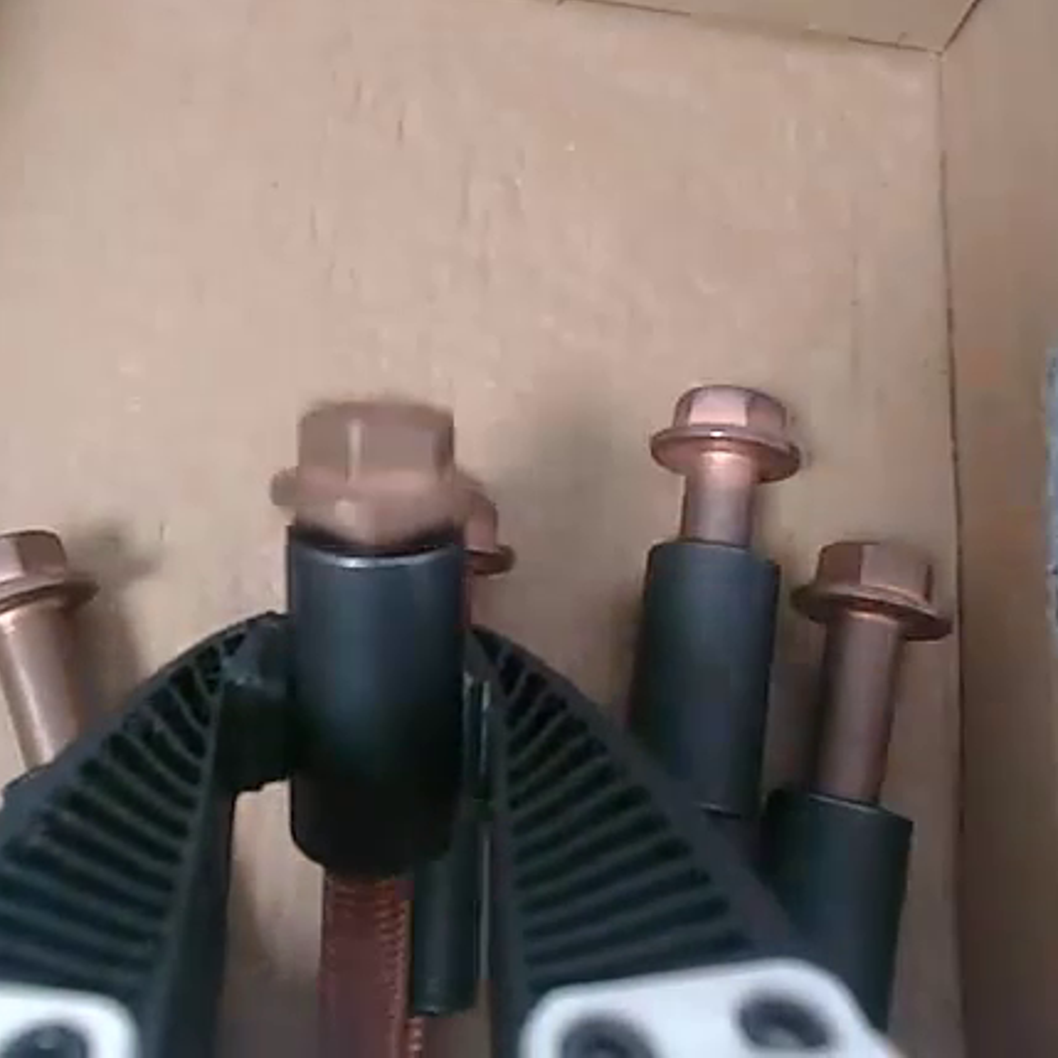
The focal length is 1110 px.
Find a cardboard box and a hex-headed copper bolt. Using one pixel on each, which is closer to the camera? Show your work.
Cardboard box: pixel (23, 200), depth ≈ 18.4 cm
Hex-headed copper bolt: pixel (728, 442), depth ≈ 15.8 cm
Depths: 15.8 < 18.4
Answer: hex-headed copper bolt
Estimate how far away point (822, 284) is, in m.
0.188
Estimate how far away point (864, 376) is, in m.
0.183
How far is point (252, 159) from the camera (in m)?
0.189
